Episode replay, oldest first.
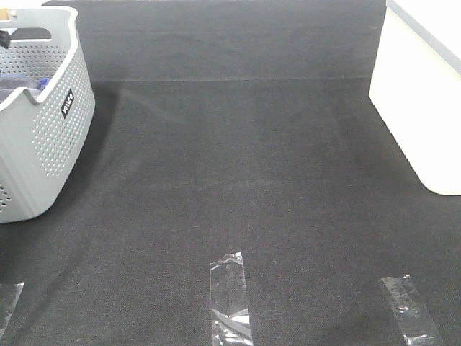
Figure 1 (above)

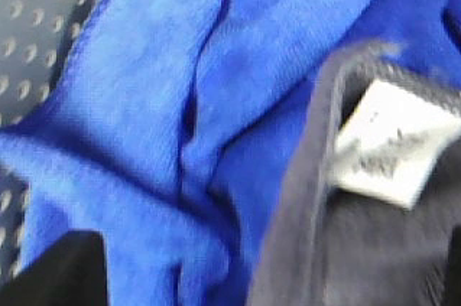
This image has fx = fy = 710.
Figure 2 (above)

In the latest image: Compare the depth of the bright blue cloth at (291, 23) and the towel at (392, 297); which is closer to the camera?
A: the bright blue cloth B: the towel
B
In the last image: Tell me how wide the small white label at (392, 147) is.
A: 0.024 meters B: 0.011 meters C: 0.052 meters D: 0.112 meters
A
